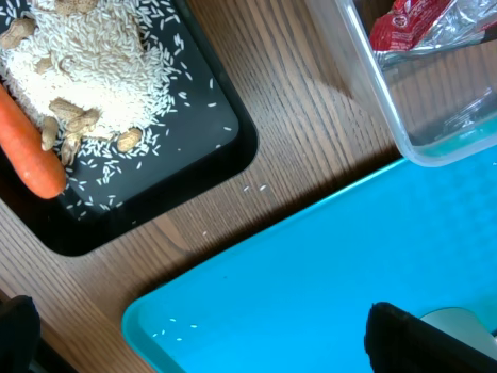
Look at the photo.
### How far away is the black tray at (205, 152) from the hand's fingertips?
1. 7.4 centimeters 2. 19.5 centimeters 3. 12.0 centimeters 4. 4.5 centimeters
2.

### How far away is the carrot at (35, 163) from the hand's fingertips?
1. 11.4 centimeters 2. 6.2 centimeters 3. 3.4 centimeters 4. 20.9 centimeters
4.

### How far away is the teal tray at (420, 240) from the hand's fingertips?
1. 29.3 centimeters 2. 13.6 centimeters 3. 6.3 centimeters
1.

